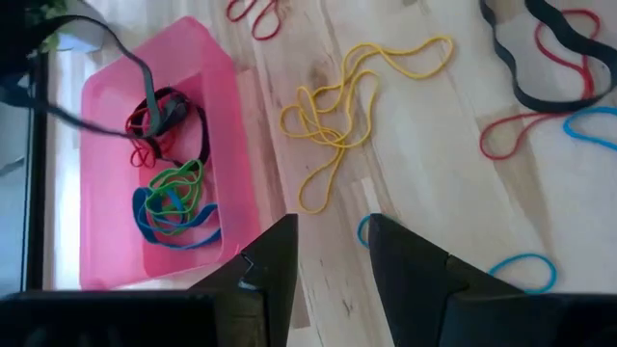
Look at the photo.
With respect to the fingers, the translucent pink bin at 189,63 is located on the left.
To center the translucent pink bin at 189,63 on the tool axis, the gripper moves 161 mm to the left and 56 mm up.
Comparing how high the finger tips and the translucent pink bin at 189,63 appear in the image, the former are lower.
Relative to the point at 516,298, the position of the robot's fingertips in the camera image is higher.
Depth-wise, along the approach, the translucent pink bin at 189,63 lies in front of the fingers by 312 mm.
